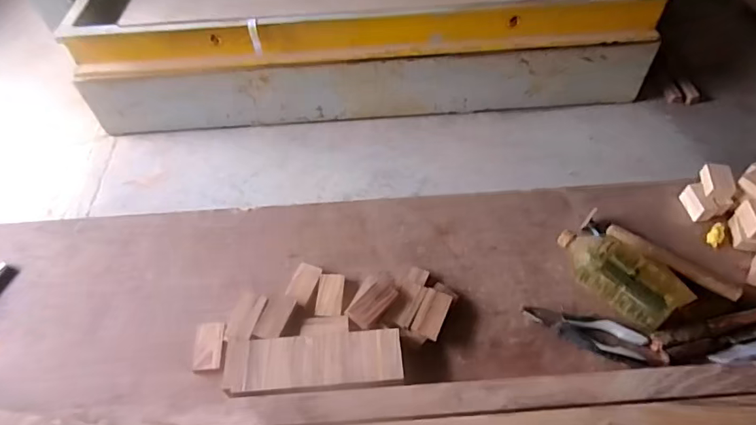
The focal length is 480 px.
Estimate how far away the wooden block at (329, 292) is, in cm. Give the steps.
Endpoints: (331, 273), (327, 316)
Physical span ~ 7.8 cm
Span in pixels = sqrt((331 - 327)**2 + (316 - 273)**2) = 43 px
Distance = focal length * physical span / span in pixels = 480 * 7.8 / 43 = 87.1 cm
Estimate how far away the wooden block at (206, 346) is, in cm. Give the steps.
Endpoints: (210, 322), (205, 371)
Physical span ~ 8.2 cm
Span in pixels = sqrt((210 - 205)**2 + (371 - 322)**2) = 49 px
Distance = focal length * physical span / span in pixels = 480 * 8.2 / 49 = 80.3 cm
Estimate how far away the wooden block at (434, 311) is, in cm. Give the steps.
Endpoints: (441, 291), (420, 342)
Physical span ~ 9.4 cm
Span in pixels = sqrt((441 - 420)**2 + (342 - 291)**2) = 55 px
Distance = focal length * physical span / span in pixels = 480 * 9.4 / 55 = 82.0 cm
